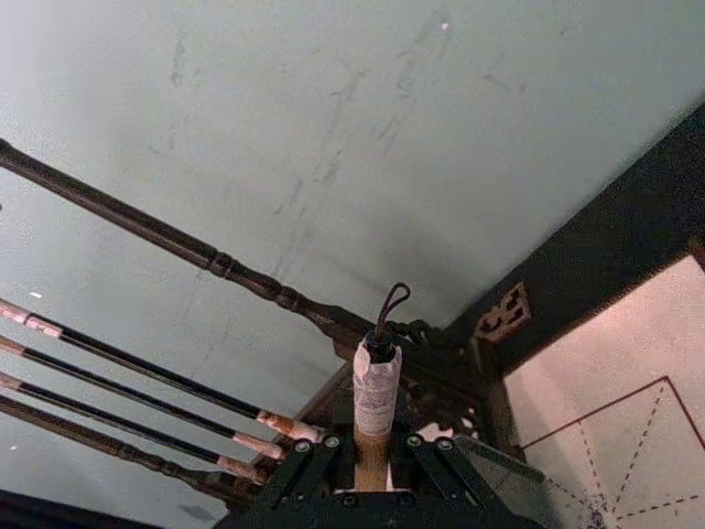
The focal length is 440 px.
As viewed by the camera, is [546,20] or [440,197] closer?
[546,20]

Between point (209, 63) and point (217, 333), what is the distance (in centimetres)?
27.5

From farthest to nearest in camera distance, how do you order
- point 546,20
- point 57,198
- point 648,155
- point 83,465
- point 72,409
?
point 83,465
point 57,198
point 72,409
point 648,155
point 546,20

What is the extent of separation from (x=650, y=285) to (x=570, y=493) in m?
0.115

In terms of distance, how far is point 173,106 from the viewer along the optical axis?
0.299 metres

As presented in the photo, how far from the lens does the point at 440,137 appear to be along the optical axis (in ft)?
0.966

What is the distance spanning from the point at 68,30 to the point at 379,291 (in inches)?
11.60

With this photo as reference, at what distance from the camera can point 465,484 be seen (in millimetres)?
125

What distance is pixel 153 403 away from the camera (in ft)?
1.010

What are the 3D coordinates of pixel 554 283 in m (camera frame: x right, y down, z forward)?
(0.142, 0.013, 0.299)

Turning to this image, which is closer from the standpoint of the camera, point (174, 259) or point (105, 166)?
point (105, 166)

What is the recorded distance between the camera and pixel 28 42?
28.1 centimetres

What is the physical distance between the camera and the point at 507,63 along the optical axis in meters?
0.260

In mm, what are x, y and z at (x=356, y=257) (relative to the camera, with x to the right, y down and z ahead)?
(5, -6, 371)

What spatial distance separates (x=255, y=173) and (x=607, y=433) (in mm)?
276

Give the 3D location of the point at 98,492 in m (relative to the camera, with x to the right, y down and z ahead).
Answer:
(-0.466, 0.421, 0.796)

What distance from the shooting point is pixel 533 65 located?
0.259 m

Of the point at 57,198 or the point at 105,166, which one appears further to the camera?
the point at 57,198

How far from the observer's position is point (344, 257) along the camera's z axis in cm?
37.2

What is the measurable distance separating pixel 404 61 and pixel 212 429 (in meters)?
0.287

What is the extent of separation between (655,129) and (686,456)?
20.0 centimetres

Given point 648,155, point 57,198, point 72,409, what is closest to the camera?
point 648,155

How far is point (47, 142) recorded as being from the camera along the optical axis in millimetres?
328
